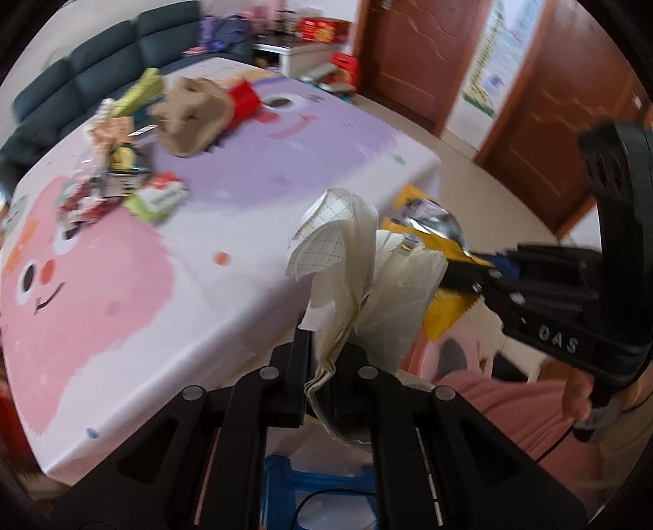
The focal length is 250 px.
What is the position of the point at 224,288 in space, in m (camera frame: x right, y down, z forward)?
(-0.075, 0.024, 0.186)

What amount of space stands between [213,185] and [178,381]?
18.9 centimetres

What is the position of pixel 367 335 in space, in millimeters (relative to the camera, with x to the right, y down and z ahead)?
(20, 34, 103)

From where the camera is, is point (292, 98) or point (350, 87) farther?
point (350, 87)

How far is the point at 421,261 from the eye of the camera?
4.16 inches

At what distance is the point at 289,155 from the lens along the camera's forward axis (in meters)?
0.267

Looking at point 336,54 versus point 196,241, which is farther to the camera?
point 336,54

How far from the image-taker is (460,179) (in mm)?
1376

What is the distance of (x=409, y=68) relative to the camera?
1.517 meters

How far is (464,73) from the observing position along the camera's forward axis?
1.114 meters

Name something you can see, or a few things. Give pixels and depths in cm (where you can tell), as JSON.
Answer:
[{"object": "pink bin", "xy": [469, 363], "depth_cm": 49.7}, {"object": "crumpled cream paper wrapper", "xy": [355, 277]}]

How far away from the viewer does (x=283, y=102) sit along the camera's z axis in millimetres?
335

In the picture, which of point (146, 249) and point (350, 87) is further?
point (350, 87)

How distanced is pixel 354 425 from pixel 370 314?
0.048 meters

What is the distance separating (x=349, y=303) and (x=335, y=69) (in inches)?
83.13

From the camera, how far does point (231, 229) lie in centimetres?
21.3

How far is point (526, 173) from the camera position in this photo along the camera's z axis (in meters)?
1.334

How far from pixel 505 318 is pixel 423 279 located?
54 mm
